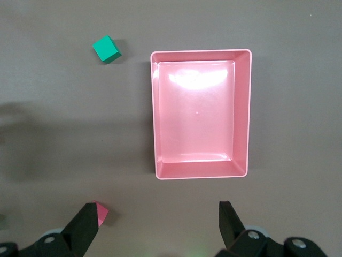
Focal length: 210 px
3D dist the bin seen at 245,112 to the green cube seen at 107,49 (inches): 15.5
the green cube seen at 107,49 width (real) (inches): 2.1
